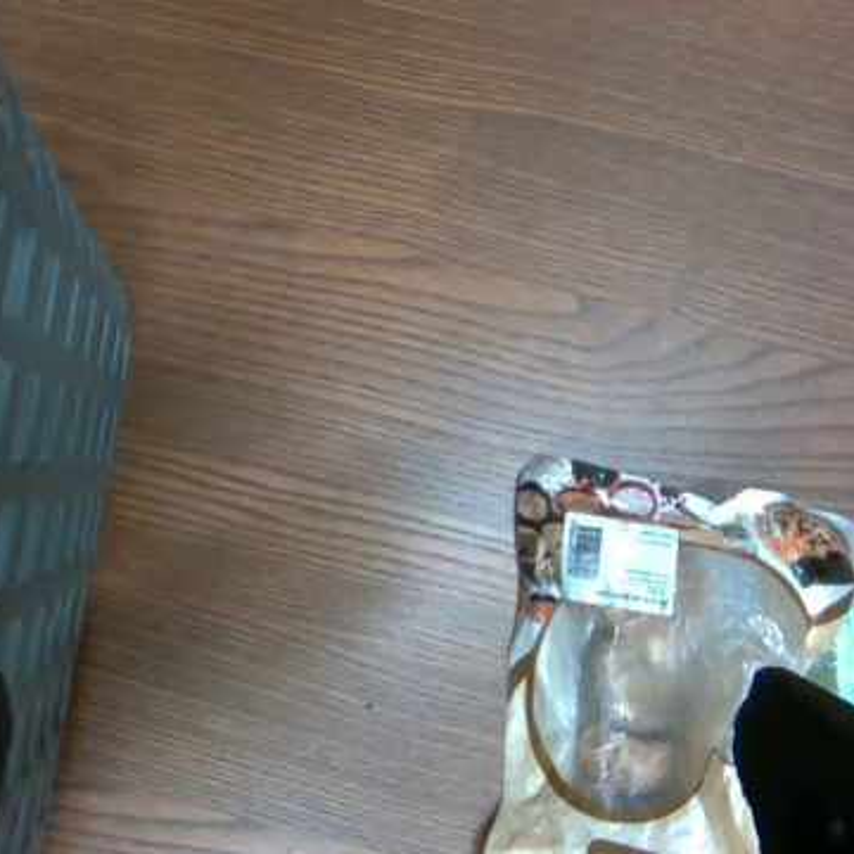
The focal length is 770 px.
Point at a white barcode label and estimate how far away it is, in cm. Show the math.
Position in the image: (617, 553)
Edge pixels: (564, 555), (675, 572)
Apparent span = √((675 - 564)² + (572 - 555)²) = 112 px
Actual span ≈ 4.7 cm
Depth = focal length × actual span / apparent span = 770 × 4.7 / 112 = 32.3 cm
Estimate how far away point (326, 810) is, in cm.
36.3
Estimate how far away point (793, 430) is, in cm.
38.2
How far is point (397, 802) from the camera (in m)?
0.364
